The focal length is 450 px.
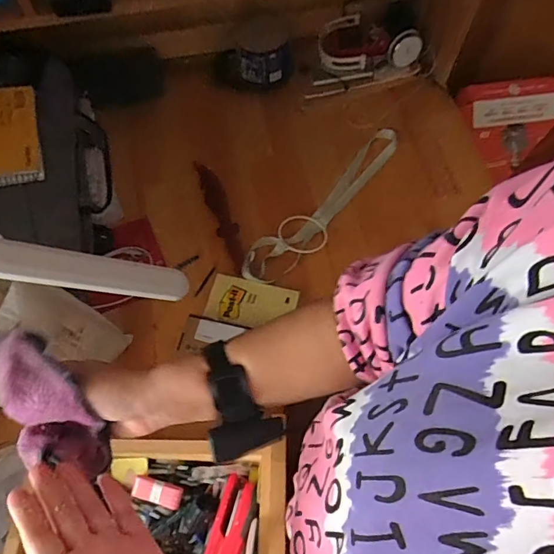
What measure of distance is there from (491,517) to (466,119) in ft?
3.396

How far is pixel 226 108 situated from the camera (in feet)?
3.316

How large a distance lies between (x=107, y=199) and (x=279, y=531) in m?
0.636

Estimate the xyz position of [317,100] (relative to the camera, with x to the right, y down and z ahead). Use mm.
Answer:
(85, -383, 1017)

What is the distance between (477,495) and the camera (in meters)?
0.193

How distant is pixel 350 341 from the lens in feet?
1.264

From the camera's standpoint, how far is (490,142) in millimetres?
1086

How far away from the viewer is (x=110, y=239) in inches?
33.08

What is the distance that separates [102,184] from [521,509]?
0.807 m

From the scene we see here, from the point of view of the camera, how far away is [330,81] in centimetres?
99.3

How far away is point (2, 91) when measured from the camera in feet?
2.327

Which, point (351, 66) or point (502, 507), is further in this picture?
point (351, 66)

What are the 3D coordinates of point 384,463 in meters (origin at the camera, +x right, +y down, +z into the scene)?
(0.053, 0.093, 0.224)

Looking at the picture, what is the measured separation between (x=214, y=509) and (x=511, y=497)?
0.449 metres

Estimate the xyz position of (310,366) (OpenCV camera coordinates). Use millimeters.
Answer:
(30, 82, 412)

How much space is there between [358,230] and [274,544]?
2.005 ft

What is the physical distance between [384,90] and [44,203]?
72.3 cm

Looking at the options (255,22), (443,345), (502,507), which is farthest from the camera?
(255,22)

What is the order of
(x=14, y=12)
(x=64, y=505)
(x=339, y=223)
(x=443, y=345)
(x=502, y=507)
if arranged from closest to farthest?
(x=502, y=507), (x=443, y=345), (x=64, y=505), (x=14, y=12), (x=339, y=223)

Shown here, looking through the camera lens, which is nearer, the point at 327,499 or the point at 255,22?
the point at 327,499

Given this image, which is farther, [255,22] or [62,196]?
[255,22]

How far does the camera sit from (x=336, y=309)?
15.49 inches

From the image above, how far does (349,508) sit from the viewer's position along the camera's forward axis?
0.768ft
